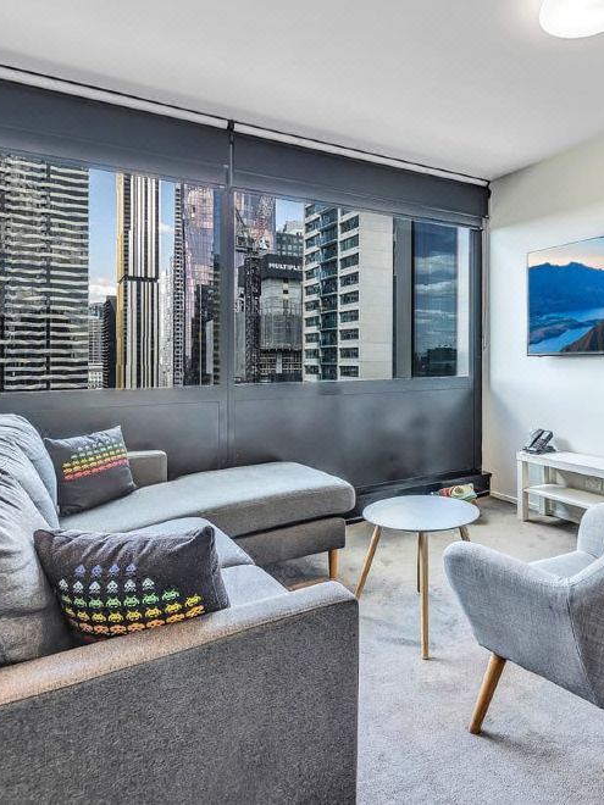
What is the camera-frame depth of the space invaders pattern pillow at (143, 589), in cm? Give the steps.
Edges: (48, 584), (223, 579)
Real span across the line of sight ≈ 34.0 cm
Span in pixels = √((223 - 48)² + (584 - 579)²) = 175 px
Focal length ≈ 570 px
Depth = focal length · real span / span in pixels = 570 · 34.0 / 175 = 110.7 cm
